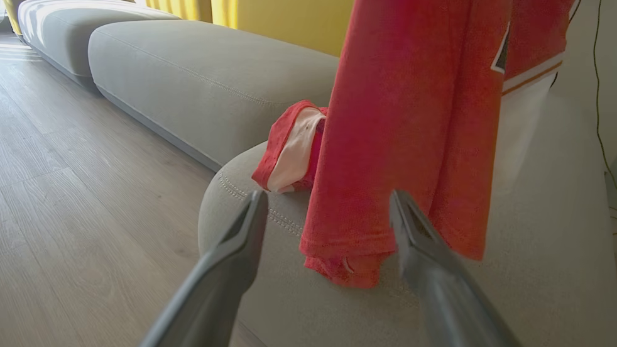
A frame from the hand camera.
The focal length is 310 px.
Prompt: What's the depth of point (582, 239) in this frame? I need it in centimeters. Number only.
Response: 37.0

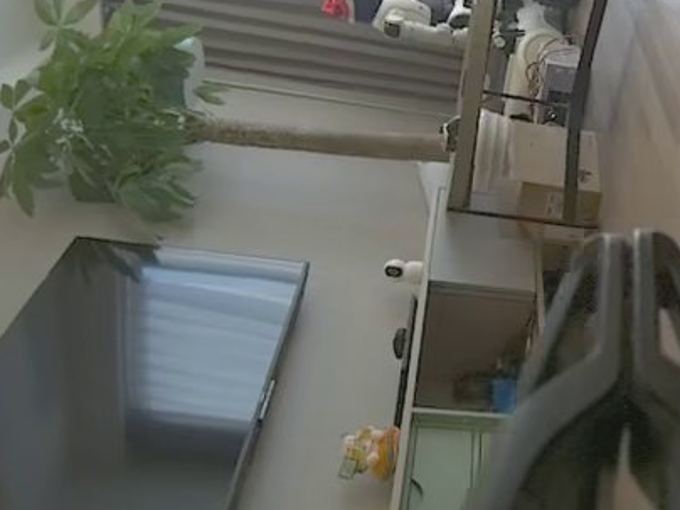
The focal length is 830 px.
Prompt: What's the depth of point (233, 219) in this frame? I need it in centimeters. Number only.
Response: 344.0

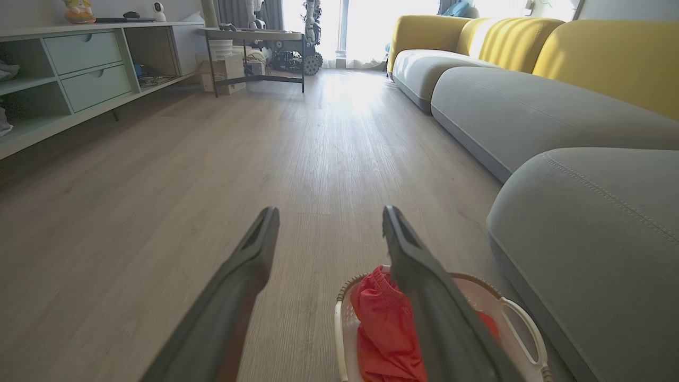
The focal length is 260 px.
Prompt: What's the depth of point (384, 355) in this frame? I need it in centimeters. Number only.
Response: 42.0

